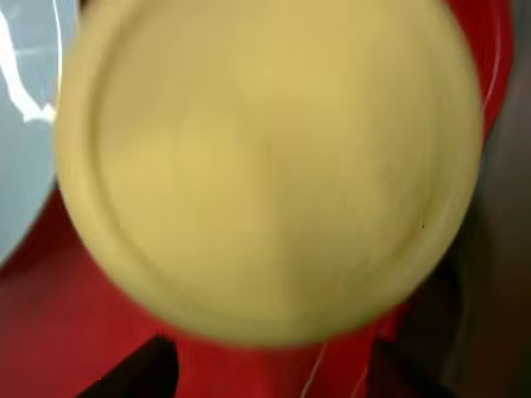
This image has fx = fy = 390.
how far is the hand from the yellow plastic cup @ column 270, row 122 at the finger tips roughly 0.056 m
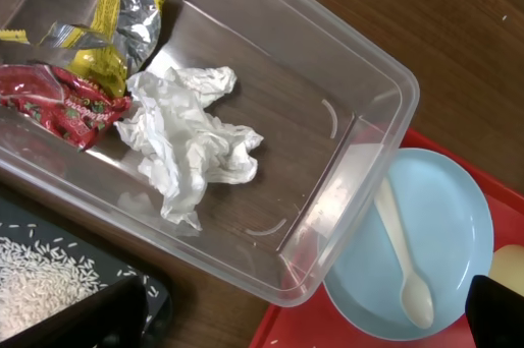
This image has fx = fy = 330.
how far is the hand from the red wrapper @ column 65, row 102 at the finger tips roughly 0.268 m
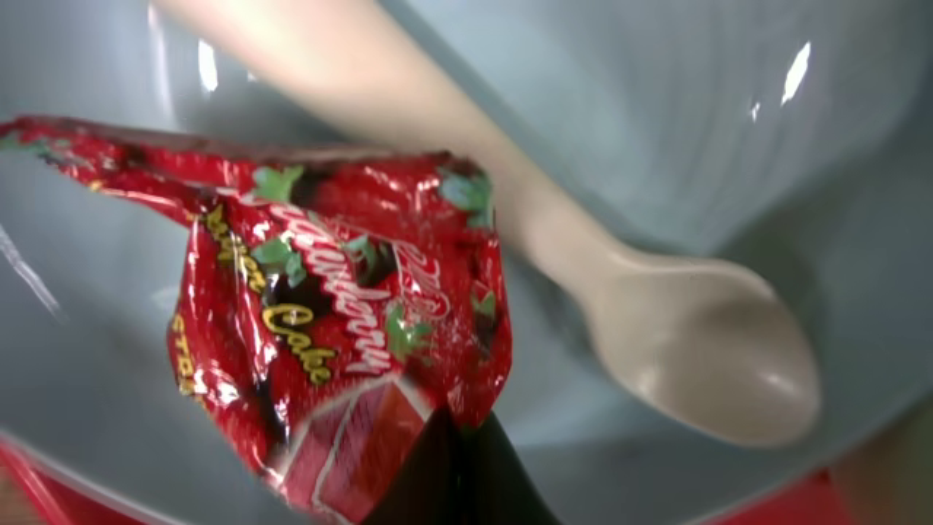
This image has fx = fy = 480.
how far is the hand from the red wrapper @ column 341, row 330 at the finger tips roughly 0.036 m
